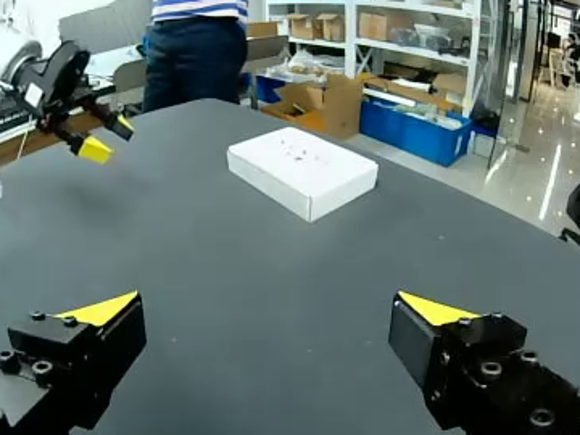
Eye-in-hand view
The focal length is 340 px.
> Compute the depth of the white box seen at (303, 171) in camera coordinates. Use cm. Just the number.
47.9
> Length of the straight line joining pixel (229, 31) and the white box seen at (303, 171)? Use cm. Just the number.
79.6
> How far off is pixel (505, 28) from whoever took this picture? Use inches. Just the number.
64.8
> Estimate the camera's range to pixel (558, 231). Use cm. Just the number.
151.1
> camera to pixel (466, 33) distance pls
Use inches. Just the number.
85.2
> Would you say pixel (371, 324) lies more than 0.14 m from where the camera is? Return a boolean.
True
